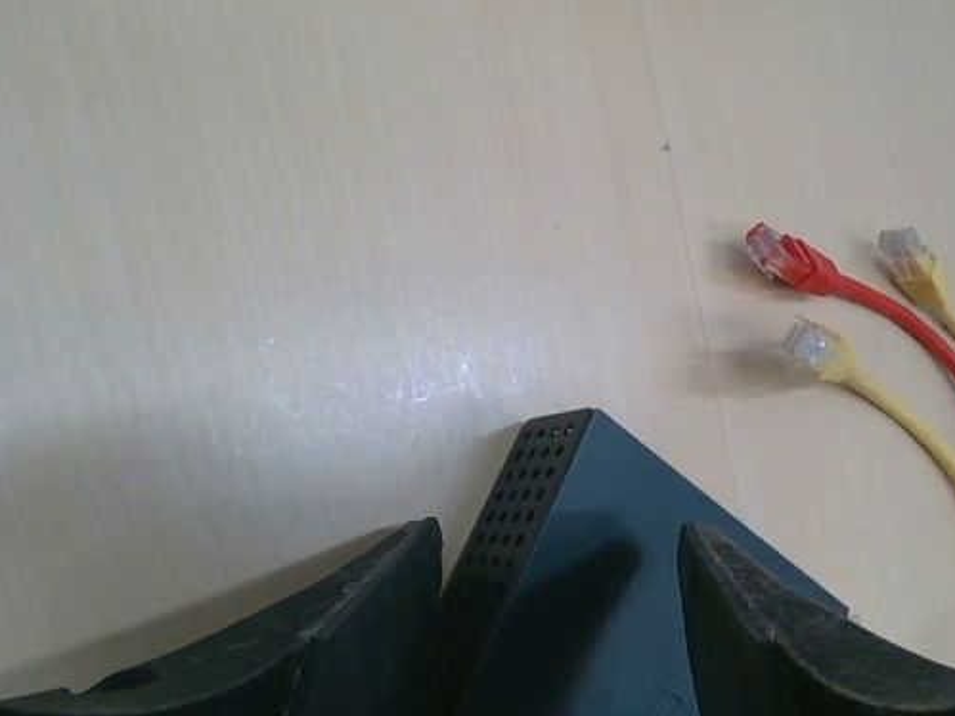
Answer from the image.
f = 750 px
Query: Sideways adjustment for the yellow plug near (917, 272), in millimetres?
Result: Right 127 mm
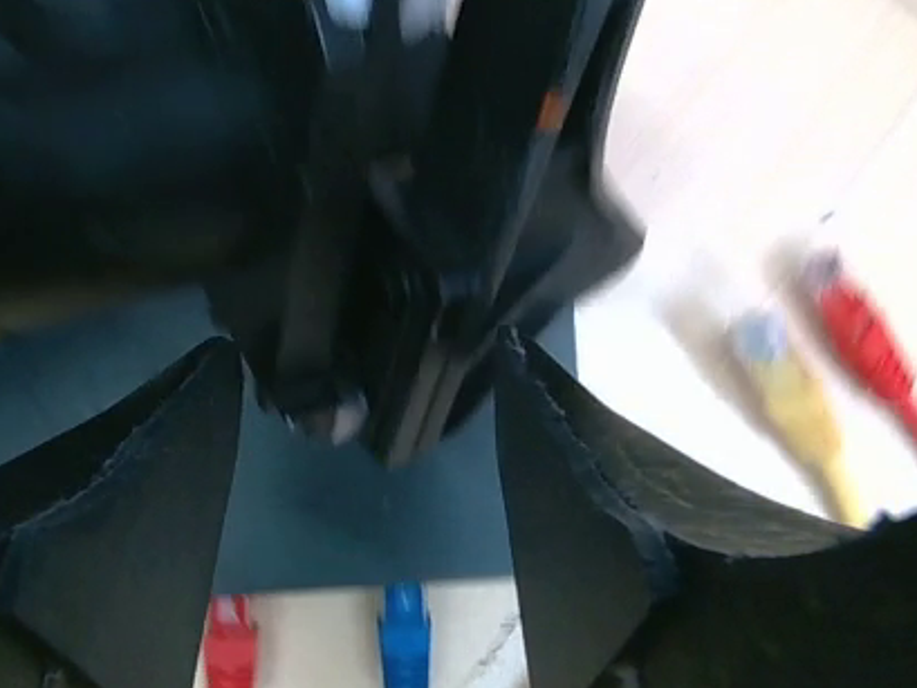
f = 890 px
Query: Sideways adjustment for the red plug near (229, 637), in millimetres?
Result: Left 37 mm
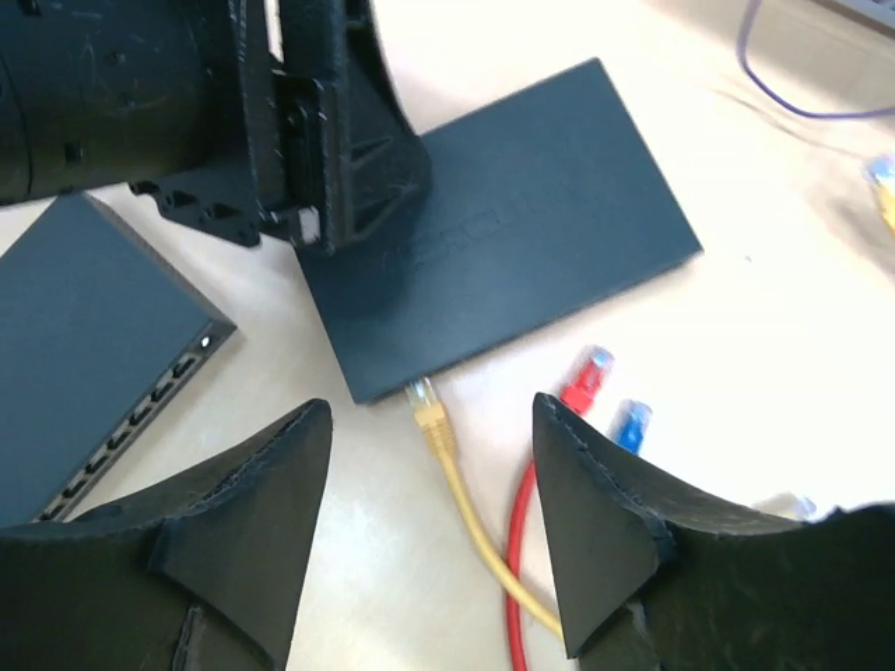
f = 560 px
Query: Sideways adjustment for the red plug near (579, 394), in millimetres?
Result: Right 61 mm
